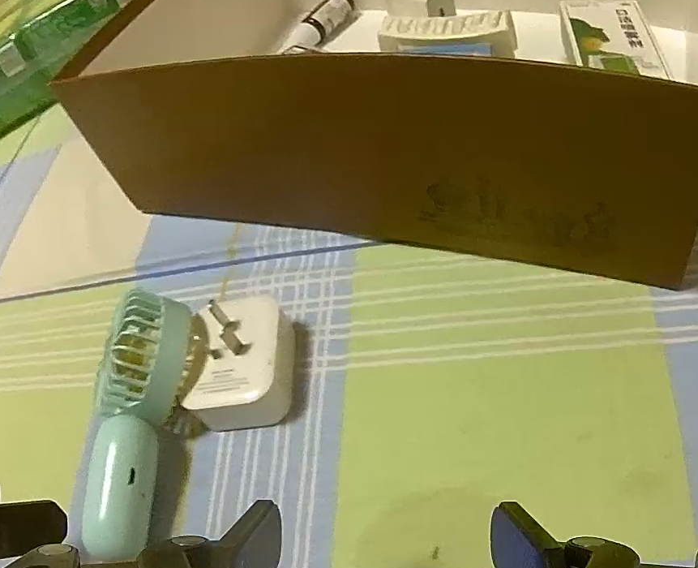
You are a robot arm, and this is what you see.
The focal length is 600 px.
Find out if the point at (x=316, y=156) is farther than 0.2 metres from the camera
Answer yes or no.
Yes.
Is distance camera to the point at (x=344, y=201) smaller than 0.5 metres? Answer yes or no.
Yes.
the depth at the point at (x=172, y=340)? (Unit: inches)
10.4 inches.
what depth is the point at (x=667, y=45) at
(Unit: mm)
366 millimetres.
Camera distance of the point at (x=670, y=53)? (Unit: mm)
360 millimetres.
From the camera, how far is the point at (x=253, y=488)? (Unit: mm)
259 millimetres.
